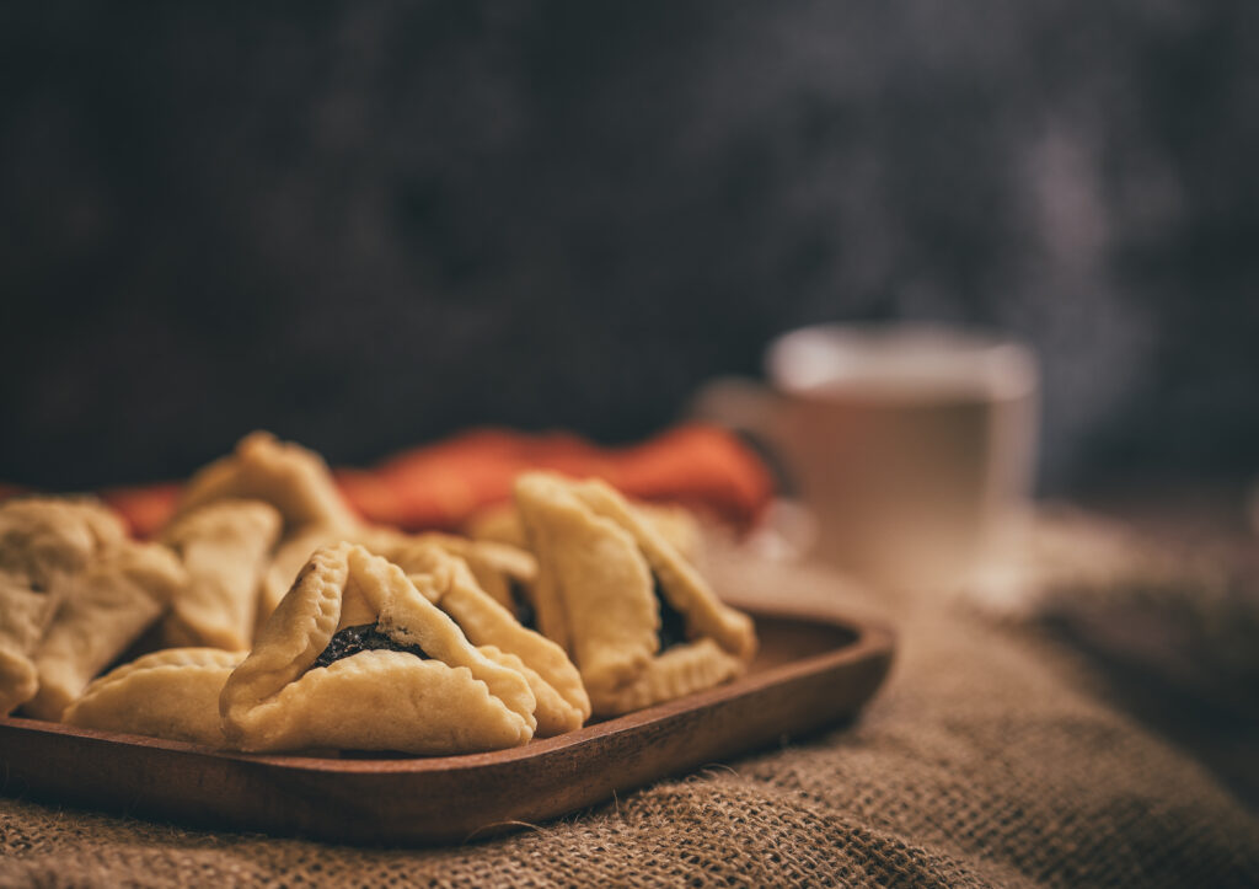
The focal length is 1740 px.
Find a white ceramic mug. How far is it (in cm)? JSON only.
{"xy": [896, 443], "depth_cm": 61.9}
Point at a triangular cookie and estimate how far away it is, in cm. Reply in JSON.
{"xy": [370, 671], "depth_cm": 34.4}
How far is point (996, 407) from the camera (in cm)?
61.7
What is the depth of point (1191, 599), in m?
0.606
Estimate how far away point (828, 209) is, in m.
0.829
